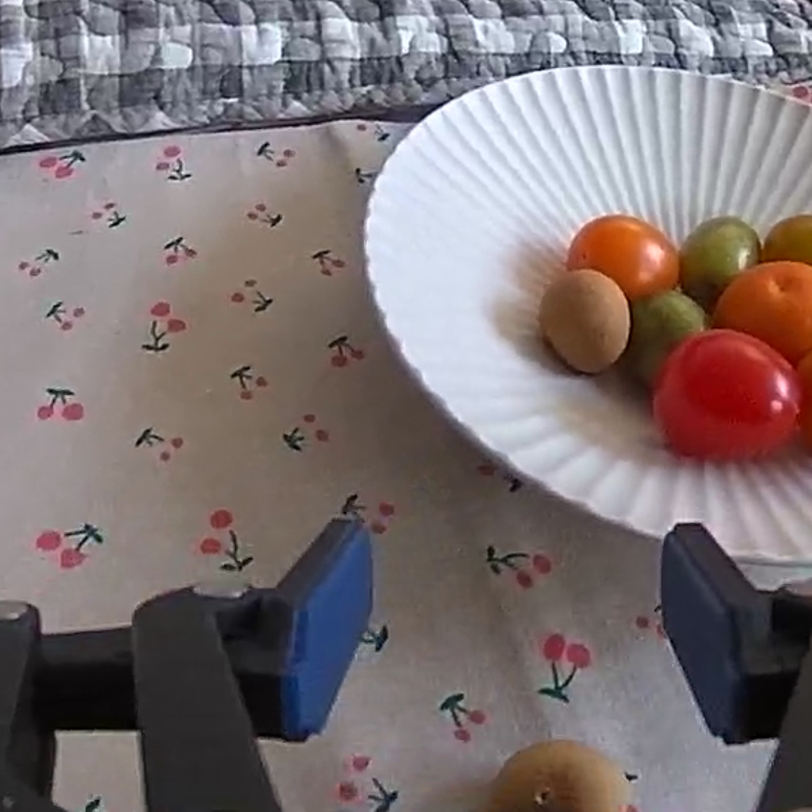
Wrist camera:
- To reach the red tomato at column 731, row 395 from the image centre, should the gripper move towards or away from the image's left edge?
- away from
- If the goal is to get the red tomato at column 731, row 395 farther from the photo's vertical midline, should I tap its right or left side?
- left
